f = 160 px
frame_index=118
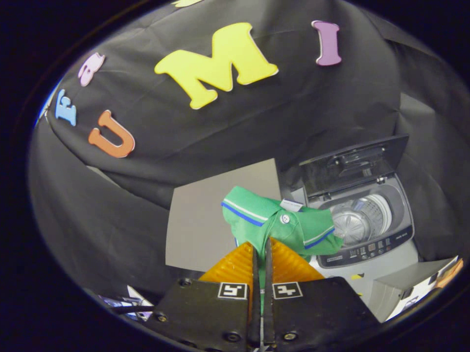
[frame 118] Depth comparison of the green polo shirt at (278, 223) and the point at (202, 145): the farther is the point at (202, 145).
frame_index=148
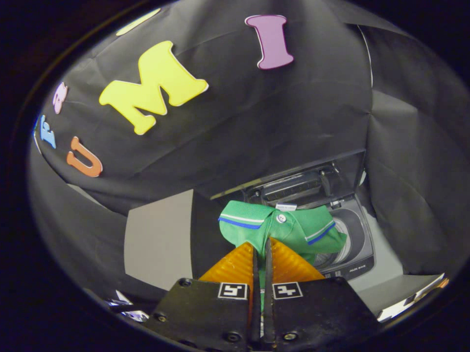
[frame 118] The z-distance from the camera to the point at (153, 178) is 34.9 inches.
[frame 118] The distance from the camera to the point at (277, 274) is 3.0 inches.
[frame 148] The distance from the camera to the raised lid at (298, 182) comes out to 12.4 inches.
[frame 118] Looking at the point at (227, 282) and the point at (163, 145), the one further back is the point at (163, 145).
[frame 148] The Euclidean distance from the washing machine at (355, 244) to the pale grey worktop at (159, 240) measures 21.2 inches.
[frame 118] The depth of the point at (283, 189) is 14.2 inches.
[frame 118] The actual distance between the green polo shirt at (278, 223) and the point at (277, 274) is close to 2.6 inches.
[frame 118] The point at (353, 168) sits 14.2 inches from the camera.
